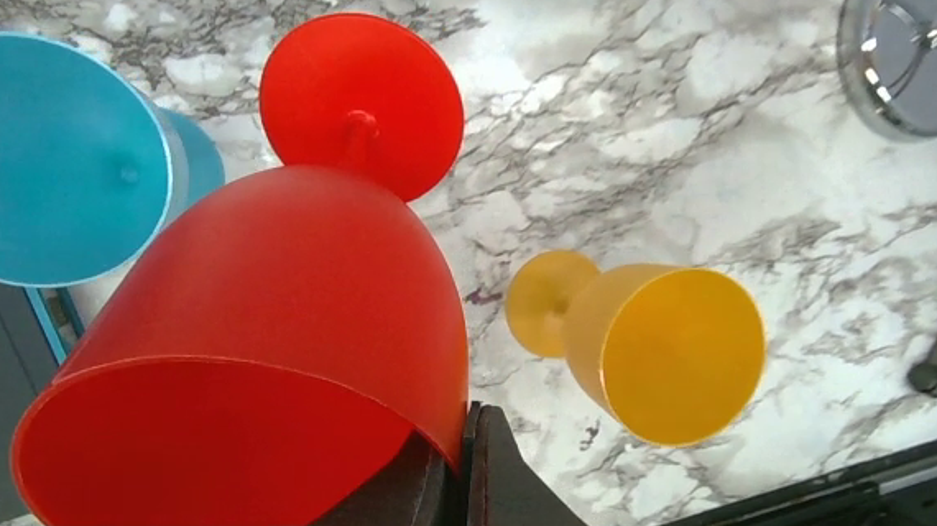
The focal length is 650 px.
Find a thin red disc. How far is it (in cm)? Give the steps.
Location: (357, 96)
Opposite edges: (265, 70), (462, 130)
Size in pixels = √((462 - 265)² + (130 - 70)²) = 206 px
True size ≈ 7.1 cm
Distance = focal length × true size / size in pixels = 650 × 7.1 / 206 = 22.4 cm
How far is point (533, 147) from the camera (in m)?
0.418
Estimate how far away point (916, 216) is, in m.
0.510
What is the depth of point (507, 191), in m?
0.420
